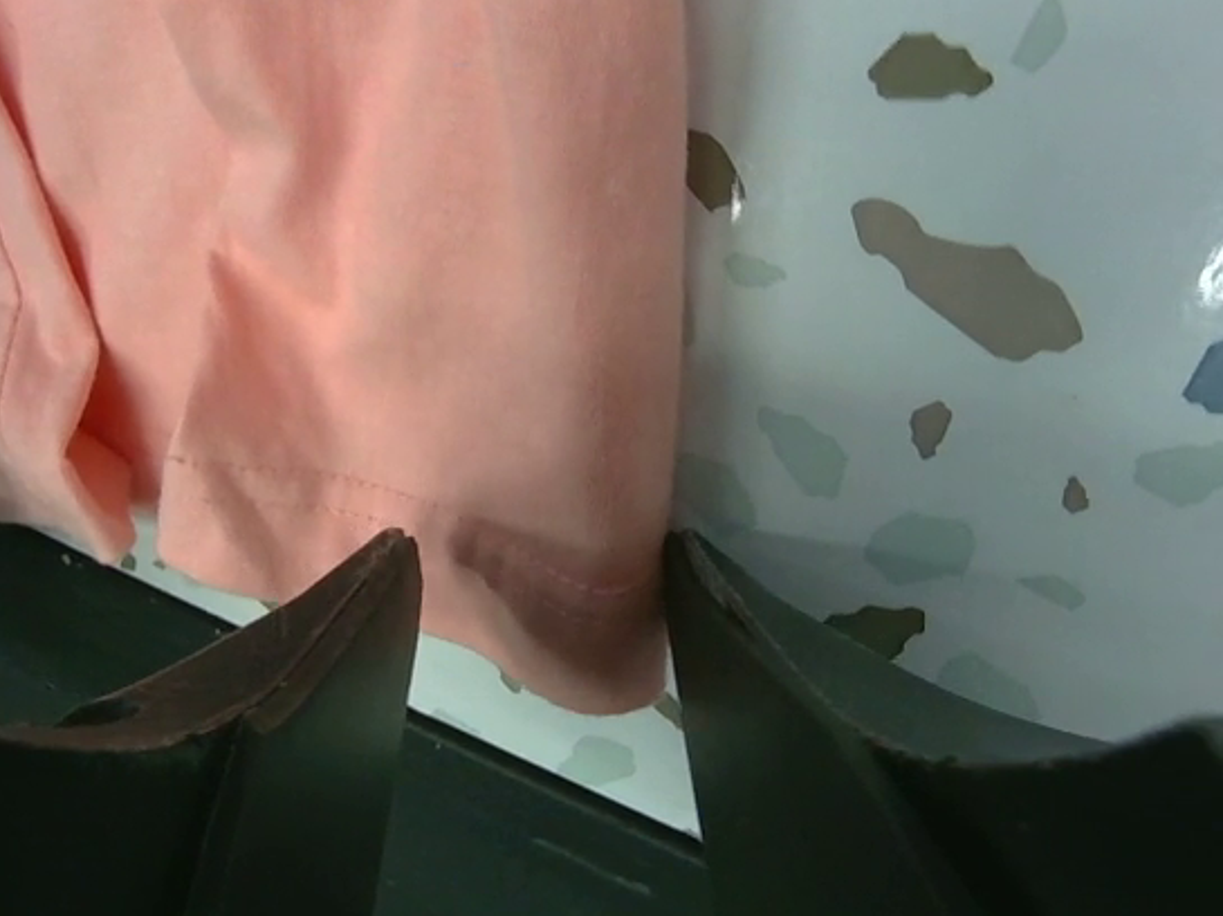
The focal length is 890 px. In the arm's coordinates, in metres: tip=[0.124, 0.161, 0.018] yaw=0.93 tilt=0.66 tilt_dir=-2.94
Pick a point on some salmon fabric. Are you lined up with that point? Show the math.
Salmon fabric: at (252, 212)
Going straight down, the gripper lands at: (539, 546)
Gap right in the picture ≈ -0.052 m
Gap up in the picture ≈ 0.051 m
Picture right, in the arm's axes = (cos(yaw), sin(yaw)) = (cos(0.93), sin(0.93)) = (0.598, 0.802)
Picture up, in the arm's axes = (-sin(yaw), cos(yaw)) = (-0.802, 0.598)
Move = gap right × picture right + gap up × picture up = -0.052 × (0.598, 0.802) + 0.051 × (-0.802, 0.598) = (-0.072, -0.011) m
Target = tip + move = (0.124, 0.161) + (-0.072, -0.011) = (0.052, 0.150) m
Distance to move = √((-0.072)² + (-0.011)²) = 0.073 m
Lined up (within 0.02 m)? 0.073 ≥ 0.02, so no
